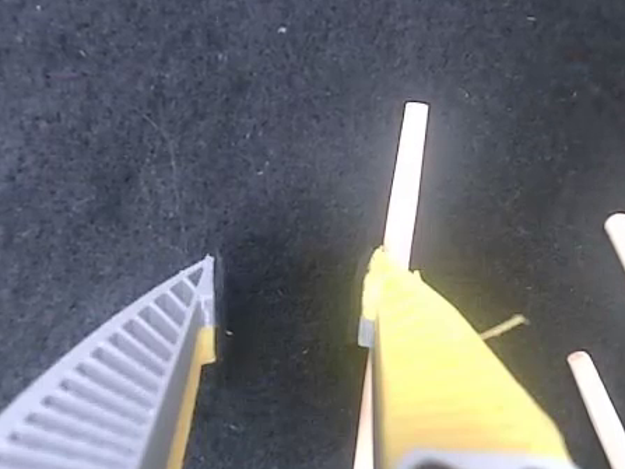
Say whether point (32, 401) is located less than 2 in from the camera that shot this.
[1] Yes [2] No
2
How far is point (169, 352) from where the picture was taken?
[1] 3.8 in [2] 5.9 in
1
What's the depth of point (48, 459) in this frame?
[1] 5.2 in [2] 8.8 in [3] 15.0 in [4] 3.1 in
4
